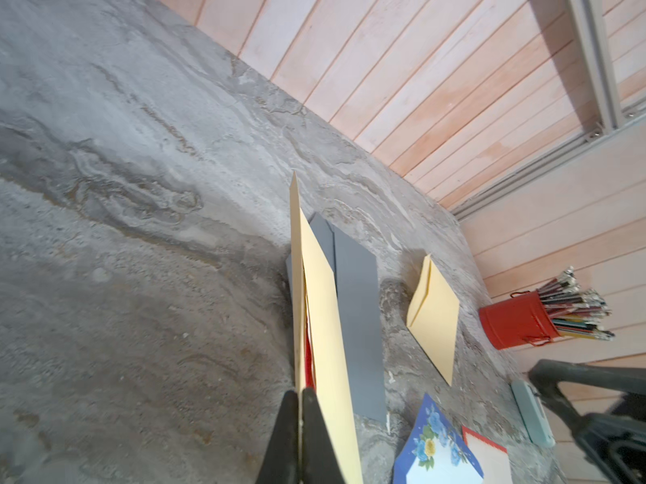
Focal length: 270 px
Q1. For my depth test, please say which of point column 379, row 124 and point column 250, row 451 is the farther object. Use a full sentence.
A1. Ranking point column 379, row 124 and point column 250, row 451 by depth, the farther comes out as point column 379, row 124.

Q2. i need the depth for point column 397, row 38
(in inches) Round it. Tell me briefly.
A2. The scene depth at point column 397, row 38 is 18 inches.

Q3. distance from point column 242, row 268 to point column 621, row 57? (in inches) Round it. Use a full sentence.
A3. The actual distance between point column 242, row 268 and point column 621, row 57 is close to 31 inches.

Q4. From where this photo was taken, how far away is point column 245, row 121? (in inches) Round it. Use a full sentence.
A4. In this image, the depth of point column 245, row 121 is roughly 14 inches.

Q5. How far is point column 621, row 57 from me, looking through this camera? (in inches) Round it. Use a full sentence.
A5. Relative to the camera, point column 621, row 57 sits at a depth of 22 inches.

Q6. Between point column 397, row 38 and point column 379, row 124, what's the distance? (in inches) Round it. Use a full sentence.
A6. Point column 397, row 38 and point column 379, row 124 sit about 6 inches from each other.

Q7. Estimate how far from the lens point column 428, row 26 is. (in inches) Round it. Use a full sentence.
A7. Seen from the camera, point column 428, row 26 lies at a depth of 18 inches.

